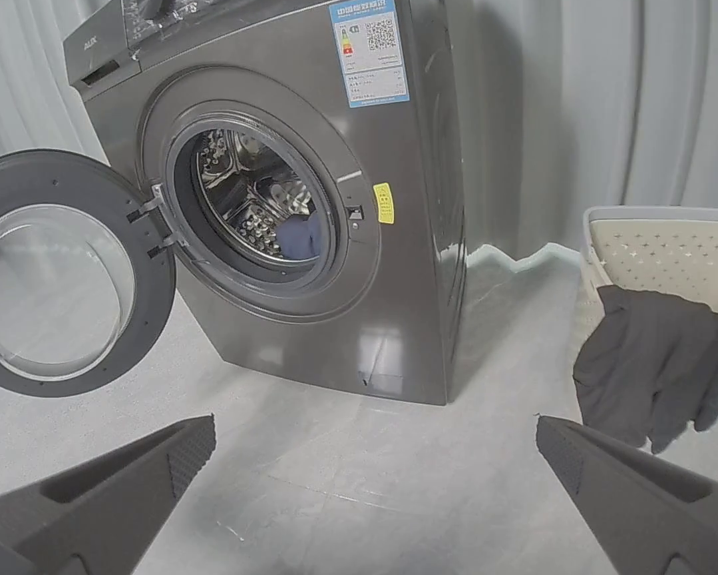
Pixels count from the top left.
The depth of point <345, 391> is 77.7 cm.
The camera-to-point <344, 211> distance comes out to 45.8 cm.
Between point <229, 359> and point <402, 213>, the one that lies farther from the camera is point <229, 359>.
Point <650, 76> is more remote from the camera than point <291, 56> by 25.4 cm.
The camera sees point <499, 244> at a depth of 101.7 cm.
